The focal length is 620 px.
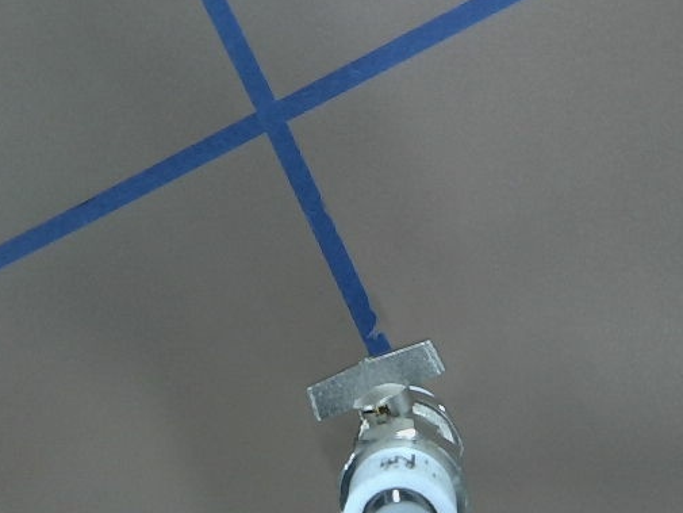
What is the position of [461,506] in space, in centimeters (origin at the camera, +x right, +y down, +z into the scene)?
(3.6, 7.6, 18.9)

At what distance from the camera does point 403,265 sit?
0.883 ft

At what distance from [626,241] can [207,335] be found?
0.185 m

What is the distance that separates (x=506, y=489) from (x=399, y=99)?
0.173 meters

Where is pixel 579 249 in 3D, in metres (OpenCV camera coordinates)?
(0.099, -0.003, 0.257)

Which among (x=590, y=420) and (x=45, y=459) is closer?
(x=590, y=420)

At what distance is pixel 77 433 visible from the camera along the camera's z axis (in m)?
0.297

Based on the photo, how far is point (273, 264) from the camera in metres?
0.278

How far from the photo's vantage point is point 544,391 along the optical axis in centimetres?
26.3

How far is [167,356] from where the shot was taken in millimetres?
288

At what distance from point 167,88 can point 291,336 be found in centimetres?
12.4

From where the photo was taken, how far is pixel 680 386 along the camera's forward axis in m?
0.254

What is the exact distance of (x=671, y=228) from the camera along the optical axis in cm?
25.1

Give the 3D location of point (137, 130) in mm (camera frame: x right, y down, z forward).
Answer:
(-92, -57, 285)

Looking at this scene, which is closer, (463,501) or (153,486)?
(463,501)

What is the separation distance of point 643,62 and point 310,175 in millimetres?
145

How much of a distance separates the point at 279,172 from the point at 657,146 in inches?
6.25

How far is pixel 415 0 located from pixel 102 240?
0.176 m

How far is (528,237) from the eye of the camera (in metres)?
0.260

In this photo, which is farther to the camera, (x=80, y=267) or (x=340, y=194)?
(x=80, y=267)

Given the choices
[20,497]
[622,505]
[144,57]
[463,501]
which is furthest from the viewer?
[20,497]

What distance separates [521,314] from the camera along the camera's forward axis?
0.861ft

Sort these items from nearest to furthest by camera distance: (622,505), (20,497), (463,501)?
(463,501) < (622,505) < (20,497)
